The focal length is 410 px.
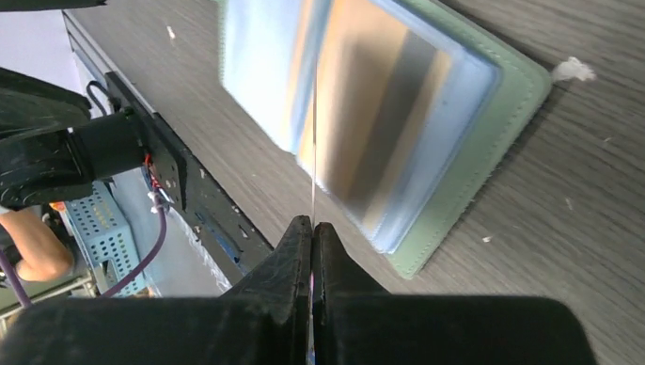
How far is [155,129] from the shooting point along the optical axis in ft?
1.319

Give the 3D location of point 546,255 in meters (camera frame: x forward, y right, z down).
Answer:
(0.127, 0.071, 0.023)

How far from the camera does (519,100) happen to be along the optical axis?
112 millimetres

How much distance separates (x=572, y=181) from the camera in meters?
0.113

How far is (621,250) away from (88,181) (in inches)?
16.49

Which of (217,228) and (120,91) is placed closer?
(217,228)

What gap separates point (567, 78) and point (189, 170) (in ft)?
1.087

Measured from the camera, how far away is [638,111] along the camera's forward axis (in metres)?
0.096

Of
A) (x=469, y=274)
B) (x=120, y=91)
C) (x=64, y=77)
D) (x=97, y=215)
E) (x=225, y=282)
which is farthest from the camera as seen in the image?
(x=97, y=215)

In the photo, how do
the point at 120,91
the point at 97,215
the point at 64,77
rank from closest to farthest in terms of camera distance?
1. the point at 120,91
2. the point at 64,77
3. the point at 97,215

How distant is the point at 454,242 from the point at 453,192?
2.4 cm

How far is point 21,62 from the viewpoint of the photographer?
1.970ft

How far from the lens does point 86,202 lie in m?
0.788

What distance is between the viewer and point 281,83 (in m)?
0.190

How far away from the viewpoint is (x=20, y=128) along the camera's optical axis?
0.513 ft

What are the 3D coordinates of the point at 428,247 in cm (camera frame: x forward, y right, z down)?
(16.1, 4.2, 2.6)

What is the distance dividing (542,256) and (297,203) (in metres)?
0.141

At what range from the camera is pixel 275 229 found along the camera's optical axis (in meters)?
0.279

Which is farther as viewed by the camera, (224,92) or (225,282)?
(225,282)

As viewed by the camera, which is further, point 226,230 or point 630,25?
point 226,230

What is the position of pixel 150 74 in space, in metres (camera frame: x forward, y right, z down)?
(0.377, -0.160, -0.100)

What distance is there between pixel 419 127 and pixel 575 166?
47 mm

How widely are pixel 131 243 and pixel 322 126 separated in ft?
2.352
